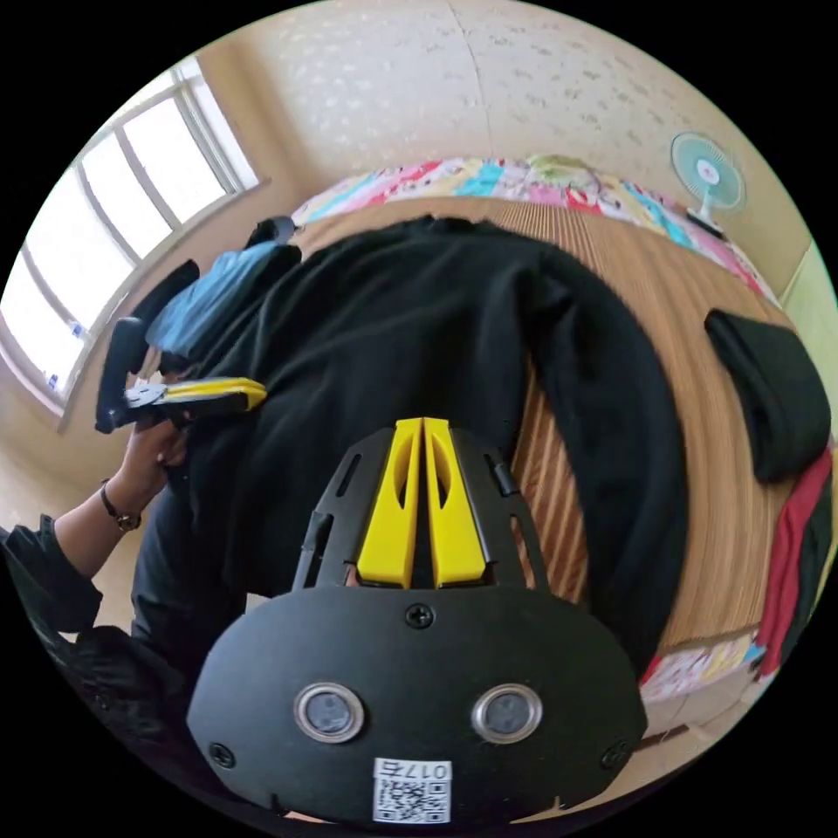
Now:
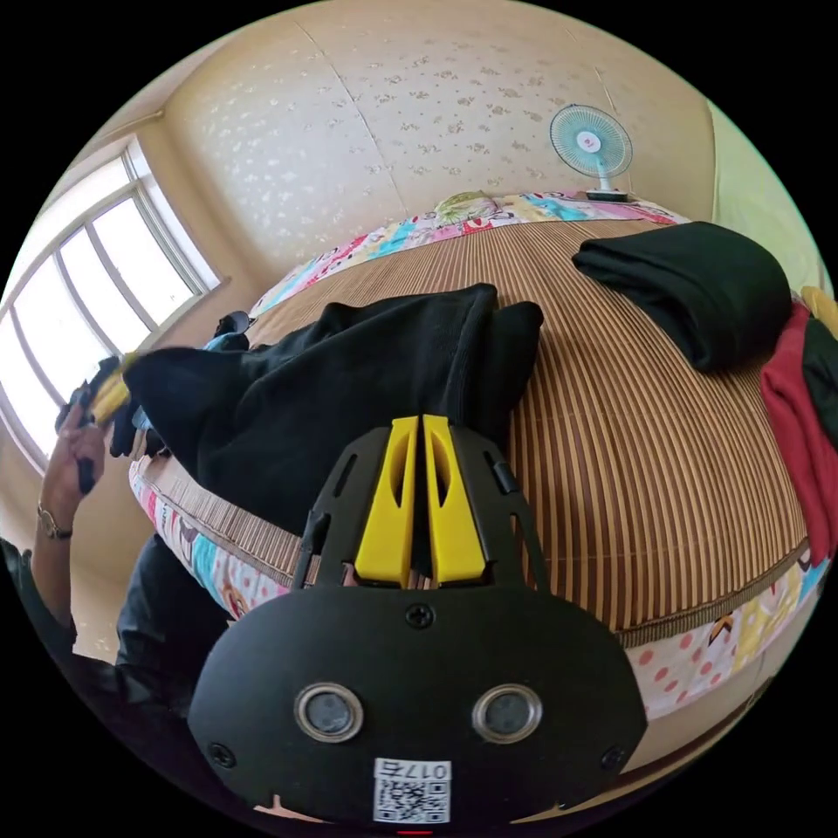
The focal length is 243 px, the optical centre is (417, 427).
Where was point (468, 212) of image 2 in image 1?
[570, 180]
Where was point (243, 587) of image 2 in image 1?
hidden
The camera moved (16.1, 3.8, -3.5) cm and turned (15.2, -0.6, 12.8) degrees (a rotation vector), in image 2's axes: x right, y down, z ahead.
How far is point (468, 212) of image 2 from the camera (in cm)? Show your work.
Same point in image 1: (570, 180)
Lens distortion: too large to triangulate
Depth by eye ≈ 77.6 cm
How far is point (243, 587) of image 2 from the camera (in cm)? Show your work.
Same point in image 1: hidden, so can't triangulate
Depth by eye ≈ 16.2 cm
